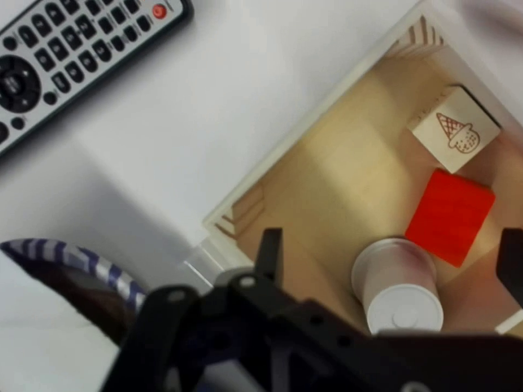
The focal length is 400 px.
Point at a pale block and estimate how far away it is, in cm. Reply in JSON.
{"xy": [454, 128], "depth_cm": 19.4}
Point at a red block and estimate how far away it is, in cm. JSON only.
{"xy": [456, 202], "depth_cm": 20.9}
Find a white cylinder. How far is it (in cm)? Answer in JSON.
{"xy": [394, 270], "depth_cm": 21.1}
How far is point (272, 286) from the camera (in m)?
0.114
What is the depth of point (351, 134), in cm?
22.9
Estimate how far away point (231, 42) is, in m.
0.226
